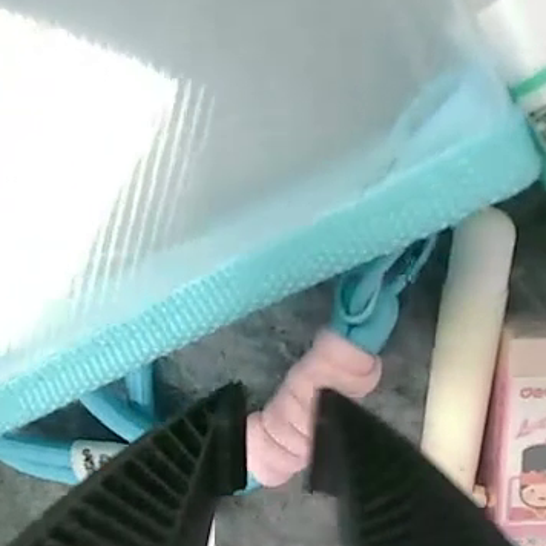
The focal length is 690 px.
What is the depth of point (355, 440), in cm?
11.3
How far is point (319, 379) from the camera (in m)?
0.136
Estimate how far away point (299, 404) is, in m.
0.137
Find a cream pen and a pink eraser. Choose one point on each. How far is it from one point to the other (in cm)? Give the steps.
Cream pen: pixel (477, 282), depth: about 12.9 cm
Pink eraser: pixel (542, 387), depth: about 13.1 cm
Offset in the image plane: about 2.3 cm
Depth offset = 13.1 - 12.9 = 0.2 cm
Straight-line distance = sqrt(offset in the image plane^2 + depth offset^2) = sqrt(2.3^2 + 0.2^2) = 2.3 cm
